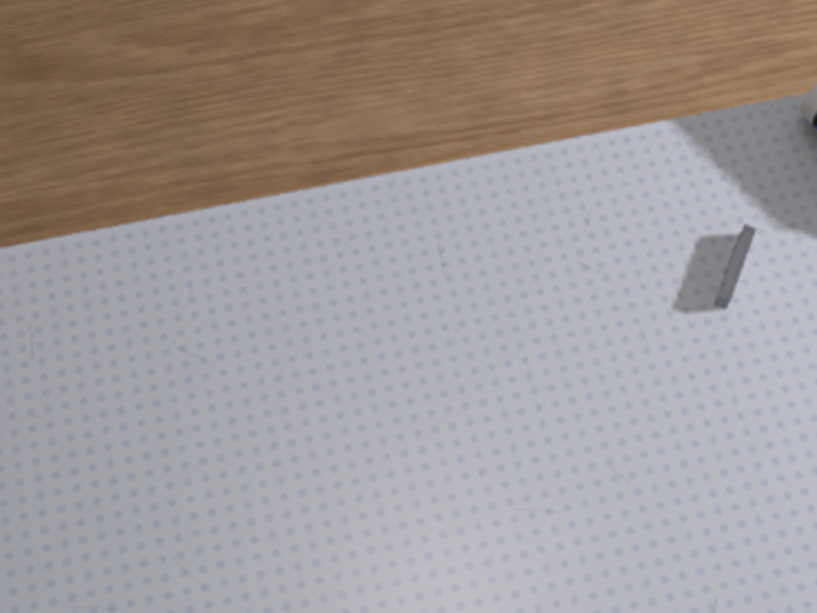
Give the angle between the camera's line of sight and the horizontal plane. 64°
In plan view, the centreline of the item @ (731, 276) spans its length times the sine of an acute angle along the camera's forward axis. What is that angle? 67°
